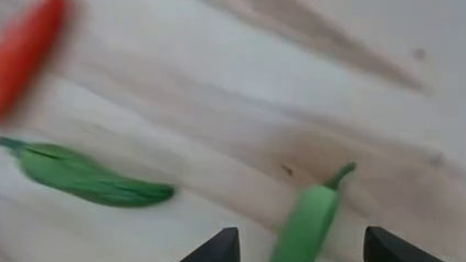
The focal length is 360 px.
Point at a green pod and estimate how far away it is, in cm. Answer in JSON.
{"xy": [87, 176], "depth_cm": 12.7}
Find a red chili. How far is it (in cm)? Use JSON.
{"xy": [16, 54], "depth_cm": 12.3}
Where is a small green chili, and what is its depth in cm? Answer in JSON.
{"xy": [299, 253], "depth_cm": 12.7}
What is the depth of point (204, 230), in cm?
13.1
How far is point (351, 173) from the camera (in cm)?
12.5
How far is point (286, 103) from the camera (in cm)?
12.6
